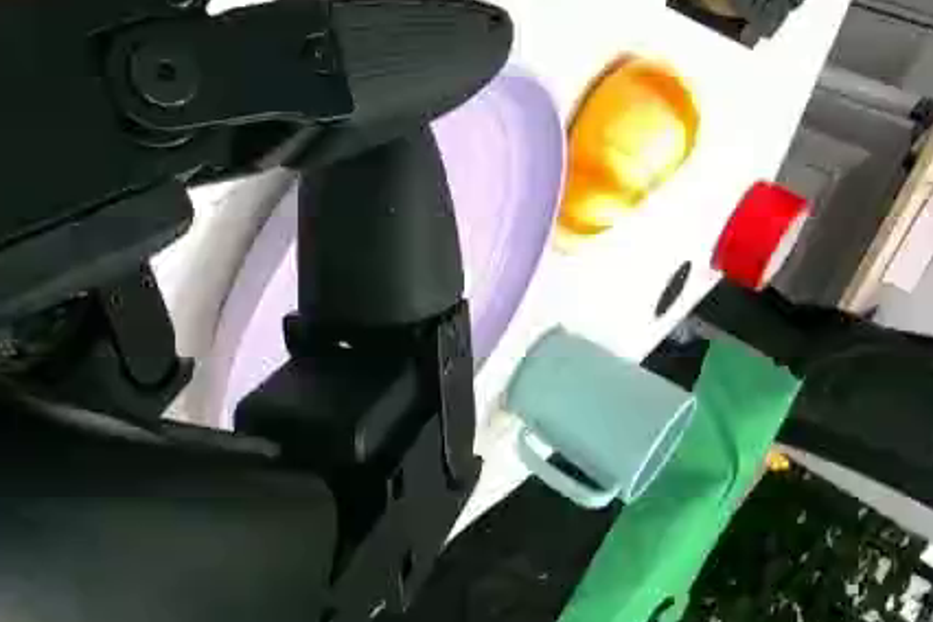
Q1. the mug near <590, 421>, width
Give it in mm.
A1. 117 mm

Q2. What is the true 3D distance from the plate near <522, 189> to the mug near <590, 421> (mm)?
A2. 198 mm

